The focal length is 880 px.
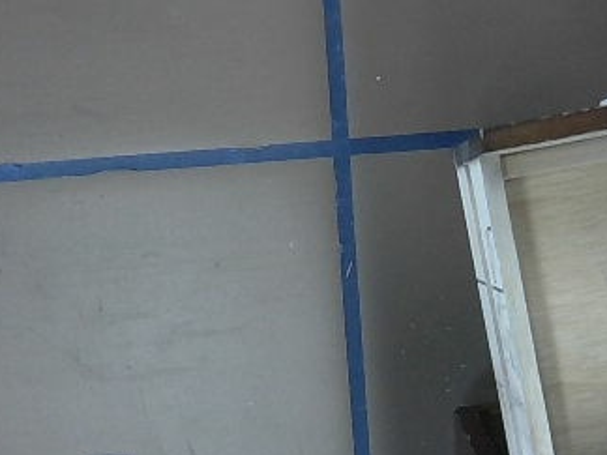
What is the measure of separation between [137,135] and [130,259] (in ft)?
0.239

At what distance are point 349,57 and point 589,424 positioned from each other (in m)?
0.242

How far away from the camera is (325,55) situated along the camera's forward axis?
1.663 feet

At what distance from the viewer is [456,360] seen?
20.73 inches

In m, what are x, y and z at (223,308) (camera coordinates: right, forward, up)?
(-0.048, 0.525, -0.048)

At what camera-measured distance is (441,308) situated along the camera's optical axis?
0.523 m

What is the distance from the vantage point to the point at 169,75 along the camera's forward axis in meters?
0.509

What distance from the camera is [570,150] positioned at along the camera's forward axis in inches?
15.81

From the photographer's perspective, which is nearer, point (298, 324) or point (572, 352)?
point (572, 352)

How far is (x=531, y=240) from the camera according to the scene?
40.4cm

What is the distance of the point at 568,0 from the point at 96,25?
27.0 cm

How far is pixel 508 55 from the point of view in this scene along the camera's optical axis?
1.658ft

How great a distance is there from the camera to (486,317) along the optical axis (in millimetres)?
404

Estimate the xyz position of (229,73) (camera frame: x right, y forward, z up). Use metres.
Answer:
(-0.042, 0.509, 0.088)

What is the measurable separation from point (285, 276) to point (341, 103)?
10.7 centimetres

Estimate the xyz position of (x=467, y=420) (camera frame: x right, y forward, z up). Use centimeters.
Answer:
(9.6, 50.7, -11.3)

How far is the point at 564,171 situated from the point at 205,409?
26.1 cm

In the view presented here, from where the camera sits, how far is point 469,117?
51.0 cm

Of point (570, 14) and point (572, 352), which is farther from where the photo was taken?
point (570, 14)

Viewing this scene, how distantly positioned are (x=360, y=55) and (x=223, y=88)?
0.081 m

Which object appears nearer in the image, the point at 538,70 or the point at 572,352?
the point at 572,352
